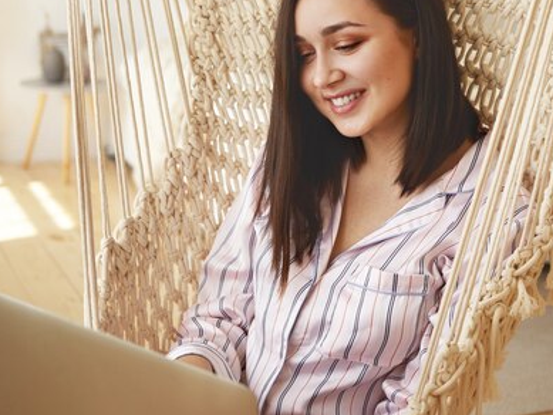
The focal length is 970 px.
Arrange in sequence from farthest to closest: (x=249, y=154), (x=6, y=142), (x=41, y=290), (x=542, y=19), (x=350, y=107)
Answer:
1. (x=6, y=142)
2. (x=41, y=290)
3. (x=249, y=154)
4. (x=350, y=107)
5. (x=542, y=19)

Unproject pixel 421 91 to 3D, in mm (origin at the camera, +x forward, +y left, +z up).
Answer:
(1273, -191, 153)

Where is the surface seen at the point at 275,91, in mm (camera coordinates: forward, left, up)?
(1351, 2, 162)

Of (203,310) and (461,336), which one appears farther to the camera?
(203,310)

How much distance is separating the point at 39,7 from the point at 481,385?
3729 mm

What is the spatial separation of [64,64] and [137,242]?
3088 millimetres

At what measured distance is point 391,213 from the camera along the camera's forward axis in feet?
4.30

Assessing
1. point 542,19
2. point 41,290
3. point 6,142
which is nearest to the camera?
point 542,19

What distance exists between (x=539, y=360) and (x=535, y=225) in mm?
1554

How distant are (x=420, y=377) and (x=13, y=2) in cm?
373

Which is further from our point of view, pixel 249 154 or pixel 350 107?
pixel 249 154

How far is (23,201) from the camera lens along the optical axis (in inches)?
154

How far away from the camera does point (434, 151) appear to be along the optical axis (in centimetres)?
126

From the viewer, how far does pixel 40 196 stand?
398 cm

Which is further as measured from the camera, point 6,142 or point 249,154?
point 6,142

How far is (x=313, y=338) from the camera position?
1276 millimetres

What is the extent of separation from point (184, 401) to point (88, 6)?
2.29 feet

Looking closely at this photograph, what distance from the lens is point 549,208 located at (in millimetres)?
1129

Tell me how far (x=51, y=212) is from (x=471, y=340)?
113 inches

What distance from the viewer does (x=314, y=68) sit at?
1.30 meters

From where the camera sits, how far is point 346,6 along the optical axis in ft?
4.14

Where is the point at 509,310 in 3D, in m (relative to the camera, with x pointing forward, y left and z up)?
(1.13, -0.27, -0.12)

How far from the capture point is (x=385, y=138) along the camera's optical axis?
134 centimetres
